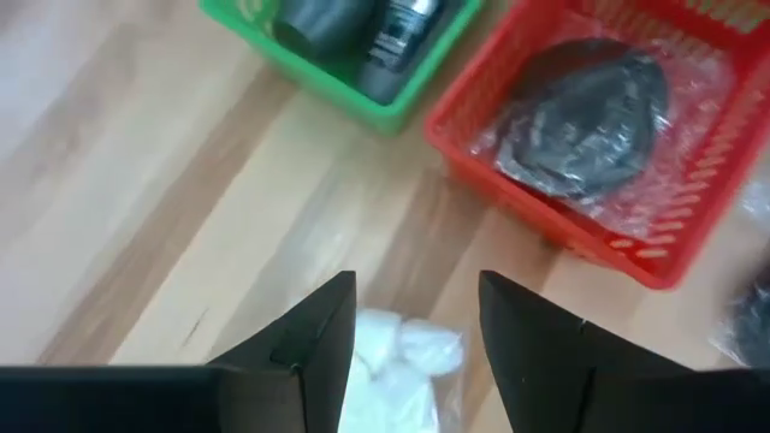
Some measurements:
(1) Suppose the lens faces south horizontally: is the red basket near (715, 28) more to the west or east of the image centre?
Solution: west
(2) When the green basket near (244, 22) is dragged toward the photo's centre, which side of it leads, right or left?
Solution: right
